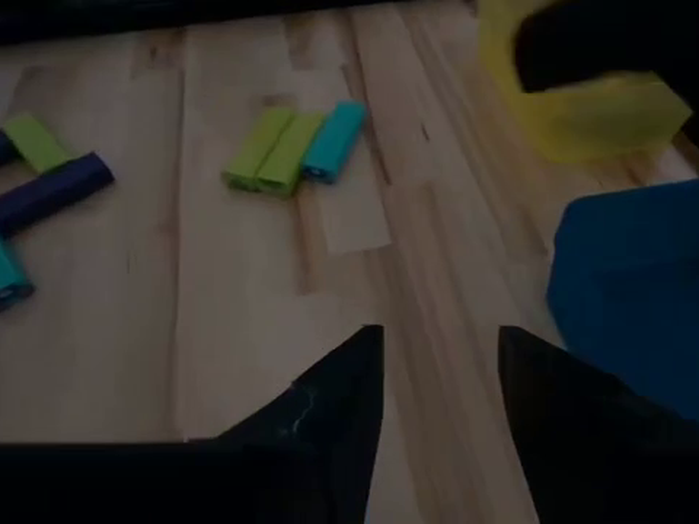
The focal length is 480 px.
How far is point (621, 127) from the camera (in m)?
0.329
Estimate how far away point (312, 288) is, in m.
0.287
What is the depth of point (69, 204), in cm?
32.2
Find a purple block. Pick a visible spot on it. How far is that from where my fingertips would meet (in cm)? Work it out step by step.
Where the fingertips would meet: pixel (442, 345), depth ≈ 10.9 cm
Purple block: pixel (19, 208), depth ≈ 30.2 cm
Ahead = object depth - fingertip depth = 30.2 - 10.9 = 19.3 cm
Right of the fingertips ≈ -25.4 cm
Down from the fingertips ≈ -5.4 cm
Distance = √(ahead² + right² + down²) = √(19.3² + (-25.4)² + (-5.4)²) = 32.4 cm
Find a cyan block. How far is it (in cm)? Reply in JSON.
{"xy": [0, 284], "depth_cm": 26.8}
